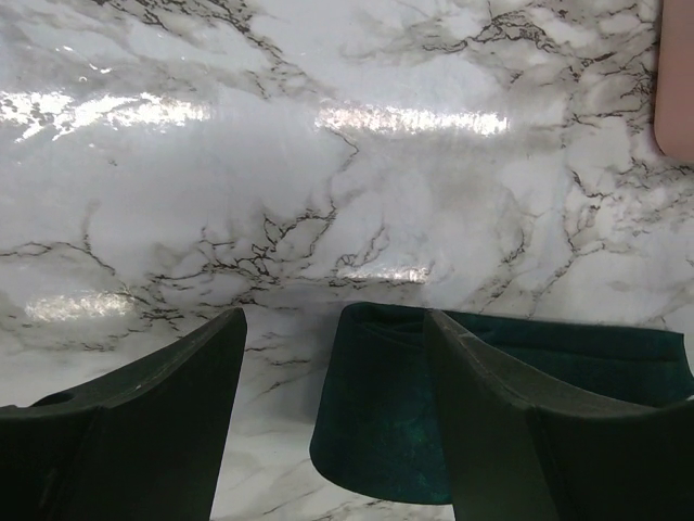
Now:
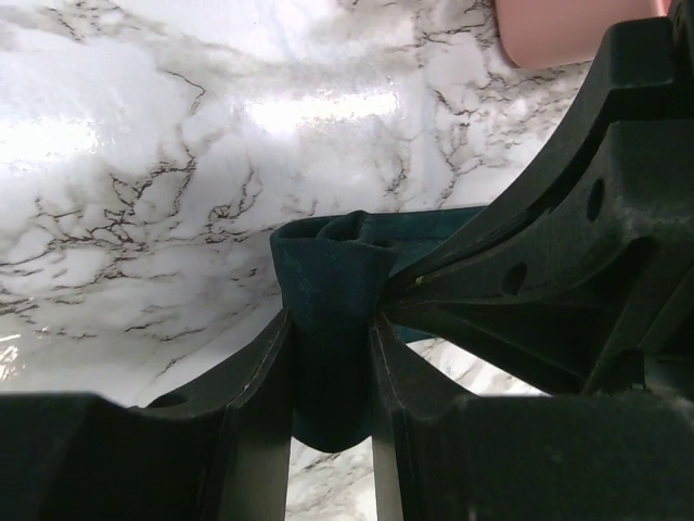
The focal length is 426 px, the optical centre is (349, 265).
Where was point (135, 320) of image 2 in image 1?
[254, 342]
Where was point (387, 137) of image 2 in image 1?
[514, 211]
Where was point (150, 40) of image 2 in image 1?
[322, 102]
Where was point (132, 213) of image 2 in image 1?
[274, 250]
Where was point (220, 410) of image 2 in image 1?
on the gripper
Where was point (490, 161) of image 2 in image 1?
[613, 246]
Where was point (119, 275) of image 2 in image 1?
[251, 301]
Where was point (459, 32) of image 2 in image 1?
[610, 115]
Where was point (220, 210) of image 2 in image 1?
[347, 258]
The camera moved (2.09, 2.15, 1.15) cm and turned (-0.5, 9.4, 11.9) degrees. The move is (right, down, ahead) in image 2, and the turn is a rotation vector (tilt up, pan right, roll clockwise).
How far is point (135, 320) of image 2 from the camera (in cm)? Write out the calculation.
Match in image 1: (254, 342)
Lens distortion: small
Without the rotation = (254, 342) rotated by (0.5, -9.4, -11.9) degrees = (197, 368)
Shift in x = 197 - 135 = 62 px
Pixels from centre = 197 - 349 = -152 px
Depth = (focal length * move right - pixels from centre * move ahead) / shift = (426 * 2.09 - (-152) * 1.15) / 62 = (890.34 - (-174.8)) / 62 = 1065.14 / 62 = 17.2 cm
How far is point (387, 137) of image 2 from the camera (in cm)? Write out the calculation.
Match in image 1: (514, 211)
Lens distortion: small
Without the rotation = (514, 211) rotated by (0.5, -9.4, -11.9) degrees = (424, 185)
Shift in y = 185 - 137 = 48 px
Pixels from centre = 185 - 265 = -80 px
Depth = (focal length * move down - pixels from centre * move ahead) / shift = (426 * 2.15 - (-80) * 1.15) / 48 = (915.9 - (-92)) / 48 = 1007.9 / 48 = 21.0 cm
